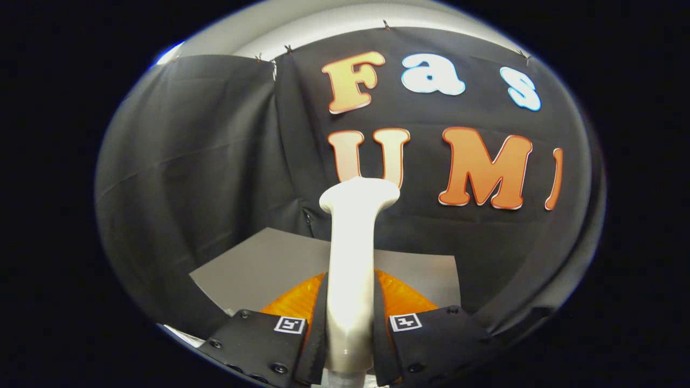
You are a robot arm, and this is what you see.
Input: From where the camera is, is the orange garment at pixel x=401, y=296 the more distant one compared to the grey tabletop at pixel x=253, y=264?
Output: No
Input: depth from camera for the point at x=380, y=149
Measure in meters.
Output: 0.615 meters
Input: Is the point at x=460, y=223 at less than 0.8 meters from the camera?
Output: Yes
